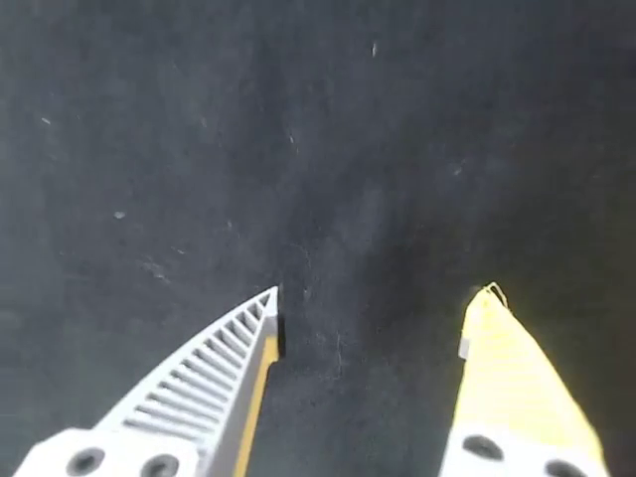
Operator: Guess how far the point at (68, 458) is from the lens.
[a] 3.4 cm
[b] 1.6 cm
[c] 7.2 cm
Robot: c
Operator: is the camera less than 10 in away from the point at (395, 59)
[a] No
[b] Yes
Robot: b
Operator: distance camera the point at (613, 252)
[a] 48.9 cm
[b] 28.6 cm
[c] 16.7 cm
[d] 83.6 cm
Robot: c
